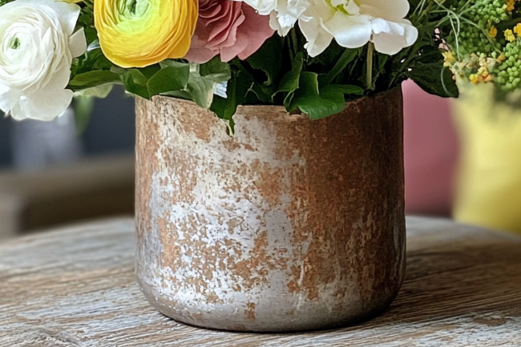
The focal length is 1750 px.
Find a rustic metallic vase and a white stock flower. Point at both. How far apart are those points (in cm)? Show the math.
Rustic metallic vase: at (271, 213), depth ~ 111.5 cm
White stock flower: at (340, 2), depth ~ 102.4 cm
Gap in the image plane ~ 14.3 cm
Depth gap = 111.5 - 102.4 = 9.1 cm
Total distance = sqrt(gap in the image plane**2 + depth gap**2) = sqrt(14.3**2 + 9.1**2) = 16.9 cm
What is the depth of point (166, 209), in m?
1.15
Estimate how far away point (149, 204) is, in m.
1.16
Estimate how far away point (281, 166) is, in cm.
111.7
